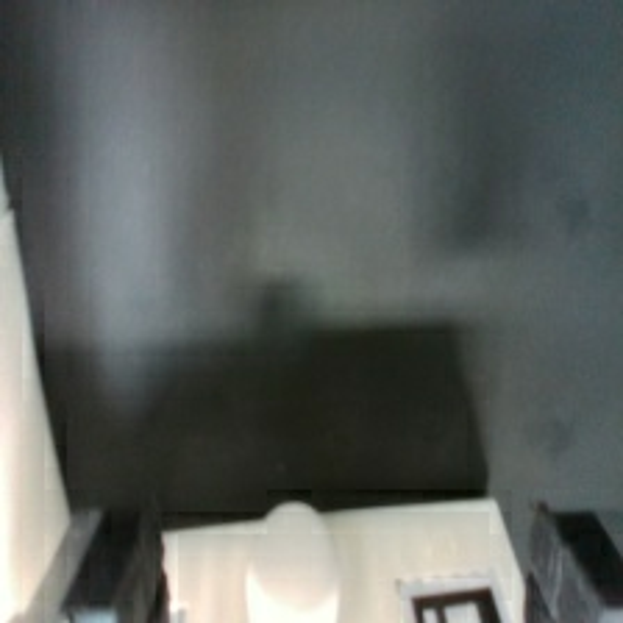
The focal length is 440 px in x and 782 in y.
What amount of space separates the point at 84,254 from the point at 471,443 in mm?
97

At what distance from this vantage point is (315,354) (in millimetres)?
104

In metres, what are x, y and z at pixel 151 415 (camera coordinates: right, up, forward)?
(-0.040, -0.015, 0.106)

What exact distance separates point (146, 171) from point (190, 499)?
2.04 inches

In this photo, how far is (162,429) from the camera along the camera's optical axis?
107 millimetres

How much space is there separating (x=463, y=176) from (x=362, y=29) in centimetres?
2.8

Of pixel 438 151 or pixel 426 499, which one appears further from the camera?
pixel 426 499

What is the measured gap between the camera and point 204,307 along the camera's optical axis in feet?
0.321

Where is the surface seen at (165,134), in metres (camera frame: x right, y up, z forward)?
(-0.029, 0.019, 0.085)

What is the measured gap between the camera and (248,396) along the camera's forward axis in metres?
0.107

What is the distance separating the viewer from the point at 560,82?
0.089 m

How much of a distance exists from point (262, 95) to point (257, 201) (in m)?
0.013

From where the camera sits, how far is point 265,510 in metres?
0.119

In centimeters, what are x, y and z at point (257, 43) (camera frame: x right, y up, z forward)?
(-1.1, 2.8, 8.2)

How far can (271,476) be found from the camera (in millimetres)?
116

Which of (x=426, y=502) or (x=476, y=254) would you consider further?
(x=426, y=502)

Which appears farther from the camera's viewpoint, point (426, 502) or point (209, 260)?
point (426, 502)

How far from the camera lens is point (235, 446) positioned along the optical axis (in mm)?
111

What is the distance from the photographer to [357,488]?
4.71 inches

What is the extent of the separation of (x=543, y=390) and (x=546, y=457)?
14 millimetres
